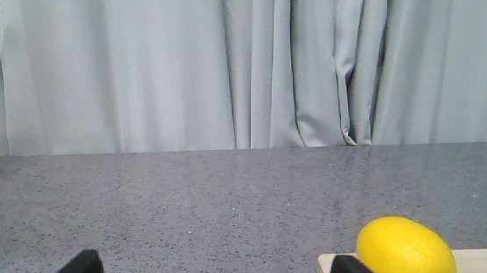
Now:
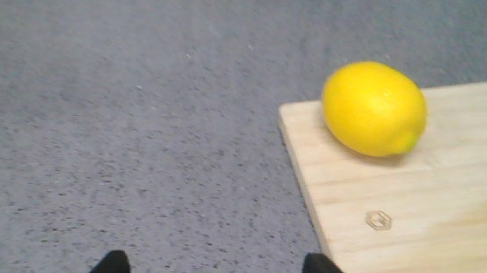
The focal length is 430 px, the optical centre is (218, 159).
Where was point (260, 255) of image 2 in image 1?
out of view
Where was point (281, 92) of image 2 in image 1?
[318, 244]
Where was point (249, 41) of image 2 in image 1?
[288, 199]
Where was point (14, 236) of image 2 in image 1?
out of view
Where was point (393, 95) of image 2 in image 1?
[424, 247]
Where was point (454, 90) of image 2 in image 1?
[483, 252]
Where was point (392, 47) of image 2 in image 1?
[419, 212]
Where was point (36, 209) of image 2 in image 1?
out of view
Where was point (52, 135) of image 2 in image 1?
[110, 269]
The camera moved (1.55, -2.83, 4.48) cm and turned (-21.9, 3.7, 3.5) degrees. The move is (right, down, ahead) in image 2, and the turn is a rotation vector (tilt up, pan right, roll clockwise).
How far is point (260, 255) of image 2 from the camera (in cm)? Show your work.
In image 1: out of view, so can't triangulate
Estimated depth ~ 30.2 cm
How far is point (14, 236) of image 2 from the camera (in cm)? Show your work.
In image 1: out of view, so can't triangulate
Estimated depth ~ 31.9 cm
